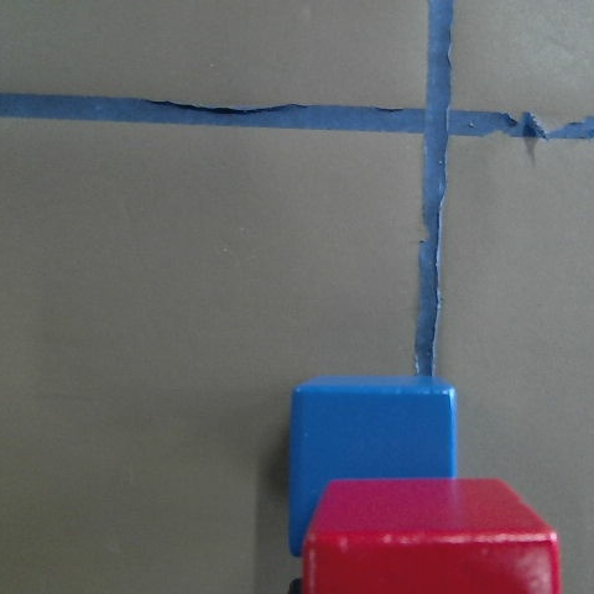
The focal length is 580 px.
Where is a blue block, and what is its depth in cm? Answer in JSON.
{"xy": [358, 427], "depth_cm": 17.3}
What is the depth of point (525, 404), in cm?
21.9
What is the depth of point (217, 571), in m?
0.22
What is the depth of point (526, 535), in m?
0.13
